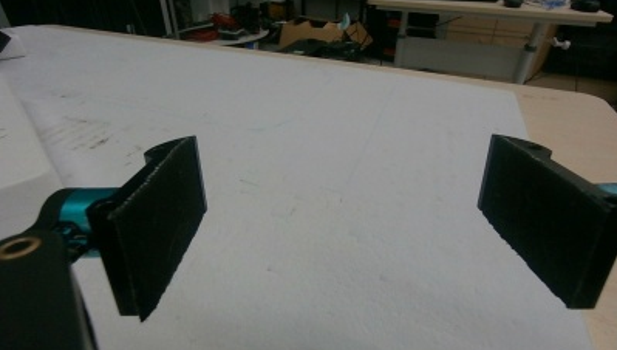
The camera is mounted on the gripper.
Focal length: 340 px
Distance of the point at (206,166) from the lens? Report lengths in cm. 23.5
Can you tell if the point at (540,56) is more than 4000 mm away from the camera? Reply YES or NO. NO
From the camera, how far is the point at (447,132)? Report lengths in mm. 282
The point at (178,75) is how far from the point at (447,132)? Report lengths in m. 0.304
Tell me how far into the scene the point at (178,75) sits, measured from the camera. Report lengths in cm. 39.5
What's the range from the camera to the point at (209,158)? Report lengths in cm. 24.3
